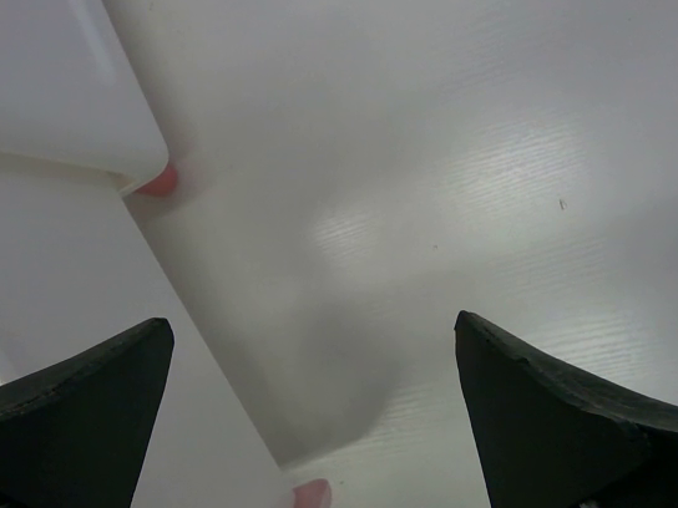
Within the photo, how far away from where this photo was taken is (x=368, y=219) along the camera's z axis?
1.230 ft

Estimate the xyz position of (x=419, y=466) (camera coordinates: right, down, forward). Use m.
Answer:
(0.061, 0.162, 0.373)

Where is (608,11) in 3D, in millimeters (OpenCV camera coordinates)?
(180, -162, 332)

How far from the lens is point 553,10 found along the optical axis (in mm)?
340

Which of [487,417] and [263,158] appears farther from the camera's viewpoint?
[263,158]

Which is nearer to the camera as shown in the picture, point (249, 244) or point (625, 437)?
point (625, 437)

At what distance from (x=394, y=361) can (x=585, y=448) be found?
30.4cm

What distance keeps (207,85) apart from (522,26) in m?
0.243

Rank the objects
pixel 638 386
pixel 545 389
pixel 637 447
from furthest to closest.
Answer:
pixel 638 386 > pixel 545 389 > pixel 637 447

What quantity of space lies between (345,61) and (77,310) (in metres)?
0.267

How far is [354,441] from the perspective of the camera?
38.4 centimetres

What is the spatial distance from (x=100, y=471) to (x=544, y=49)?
360mm

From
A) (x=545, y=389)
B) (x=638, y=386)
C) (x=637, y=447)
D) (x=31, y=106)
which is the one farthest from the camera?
(x=638, y=386)

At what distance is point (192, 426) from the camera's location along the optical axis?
0.223 metres

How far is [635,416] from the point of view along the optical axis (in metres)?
0.072

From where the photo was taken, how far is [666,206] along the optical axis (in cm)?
32.8

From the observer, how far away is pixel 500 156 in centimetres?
35.1

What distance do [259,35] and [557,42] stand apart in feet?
0.722

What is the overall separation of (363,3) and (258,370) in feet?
0.975

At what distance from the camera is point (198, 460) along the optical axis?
215 mm

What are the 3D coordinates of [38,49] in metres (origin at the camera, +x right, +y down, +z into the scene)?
(-0.140, -0.095, 0.225)

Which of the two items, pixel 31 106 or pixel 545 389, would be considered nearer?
pixel 545 389

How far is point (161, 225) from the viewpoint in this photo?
0.417 meters
